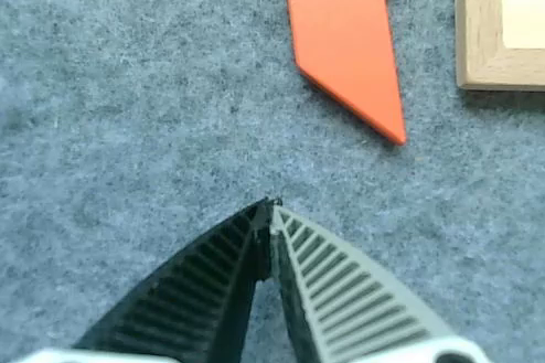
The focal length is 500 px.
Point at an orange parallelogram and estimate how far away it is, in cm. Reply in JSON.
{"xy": [340, 27], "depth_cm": 12.8}
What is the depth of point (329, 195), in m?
0.134
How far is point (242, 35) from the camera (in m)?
0.138
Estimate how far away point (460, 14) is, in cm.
13.4
